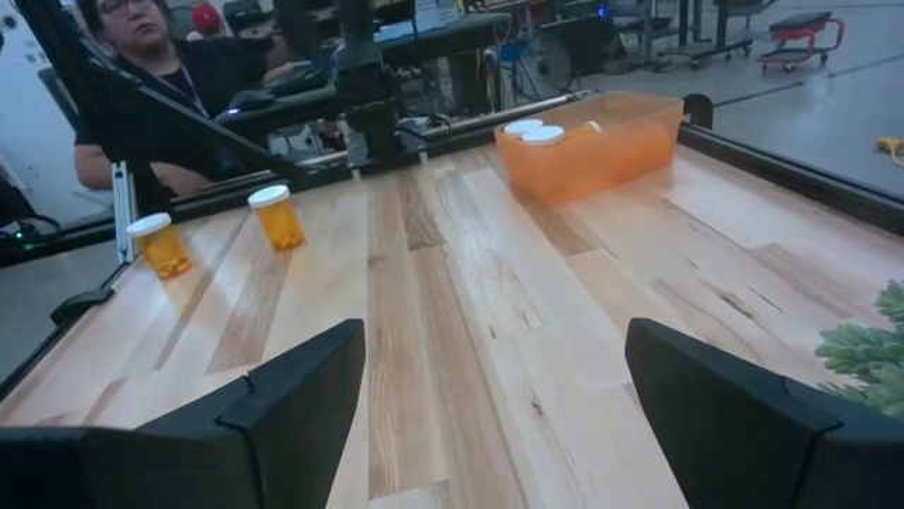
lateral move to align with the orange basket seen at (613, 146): right by 159 millimeters
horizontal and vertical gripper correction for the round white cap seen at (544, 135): right by 86 millimeters; up by 6 millimeters
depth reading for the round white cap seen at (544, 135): 492 millimeters
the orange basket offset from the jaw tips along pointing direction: 400 millimeters
